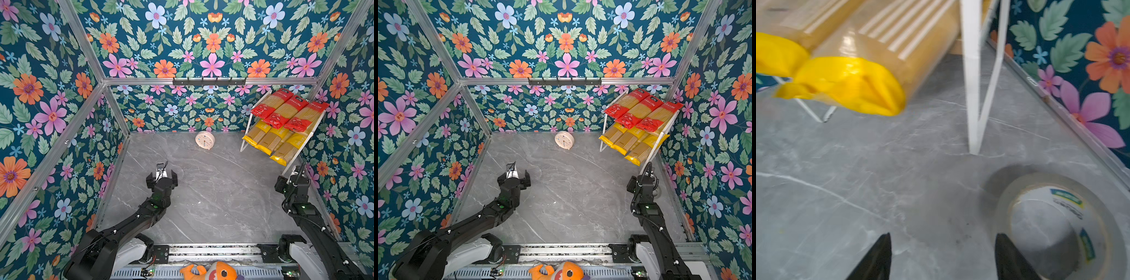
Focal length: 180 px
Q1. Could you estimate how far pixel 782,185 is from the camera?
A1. The distance between the camera and pixel 782,185 comes out to 28.3 cm.

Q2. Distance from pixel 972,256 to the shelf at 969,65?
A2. The shelf at 969,65 and pixel 972,256 sit about 18.5 cm from each other.

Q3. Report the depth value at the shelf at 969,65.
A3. The shelf at 969,65 sits 14.2 cm from the camera.

